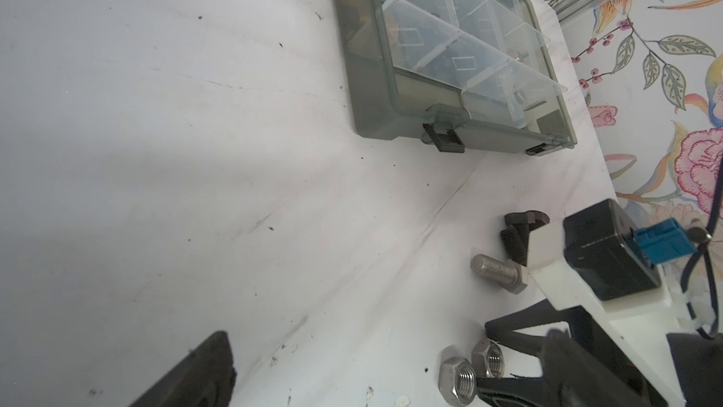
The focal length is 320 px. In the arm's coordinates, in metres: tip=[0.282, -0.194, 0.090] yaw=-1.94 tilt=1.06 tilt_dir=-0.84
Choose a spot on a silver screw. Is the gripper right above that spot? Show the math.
Silver screw: pixel (498, 274)
Spot straight below the gripper: (277, 341)
Error right in the image ≈ 0.175 m
Error up in the image ≈ 0.041 m
Image right, in the arm's axes = (cos(yaw), sin(yaw)) = (cos(-1.94), sin(-1.94)) = (-0.361, -0.933)
Image up, in the arm's axes = (-sin(yaw), cos(yaw)) = (0.933, -0.361)
Move = error right × image right + error up × image up = 0.175 × (-0.361, -0.933) + 0.041 × (0.933, -0.361) = (-0.025, -0.178) m
Goal = tip + move = (0.282, -0.194) + (-0.025, -0.178) = (0.257, -0.372) m
Distance to move = √((-0.025)² + (-0.178)²) = 0.180 m
Lined up (within 0.02 m)? 0.180 ≥ 0.02, so no
